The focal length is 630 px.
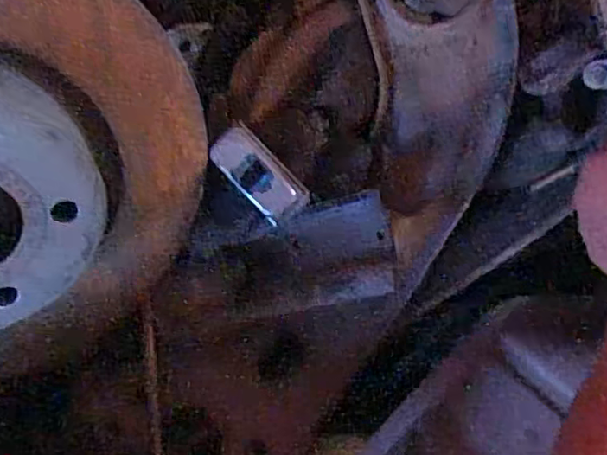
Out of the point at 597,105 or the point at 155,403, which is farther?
the point at 155,403

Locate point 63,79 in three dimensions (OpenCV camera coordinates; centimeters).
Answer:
(-12.9, -8.0, 33.7)

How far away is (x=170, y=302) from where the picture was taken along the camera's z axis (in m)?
0.478

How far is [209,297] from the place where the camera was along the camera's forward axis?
1.592ft

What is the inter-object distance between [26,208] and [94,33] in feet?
0.331

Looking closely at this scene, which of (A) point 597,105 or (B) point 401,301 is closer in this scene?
(A) point 597,105

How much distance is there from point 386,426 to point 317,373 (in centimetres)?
6.8

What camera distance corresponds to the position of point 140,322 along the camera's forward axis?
478 millimetres

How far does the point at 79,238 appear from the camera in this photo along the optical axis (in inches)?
14.45

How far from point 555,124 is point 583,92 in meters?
0.027

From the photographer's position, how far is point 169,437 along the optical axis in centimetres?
50.7

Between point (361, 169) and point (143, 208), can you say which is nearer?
point (143, 208)

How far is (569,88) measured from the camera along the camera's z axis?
1.441ft

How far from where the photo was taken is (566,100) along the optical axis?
44.2cm

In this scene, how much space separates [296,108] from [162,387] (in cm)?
24.2

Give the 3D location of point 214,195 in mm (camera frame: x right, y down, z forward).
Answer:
(-62, -22, 437)

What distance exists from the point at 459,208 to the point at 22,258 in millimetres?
303

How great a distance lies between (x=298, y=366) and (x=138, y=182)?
0.653 ft

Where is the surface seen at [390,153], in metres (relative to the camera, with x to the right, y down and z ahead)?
(0.065, -0.056, 0.471)

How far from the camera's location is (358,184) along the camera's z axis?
0.464m

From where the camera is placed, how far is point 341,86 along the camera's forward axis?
46.1 cm
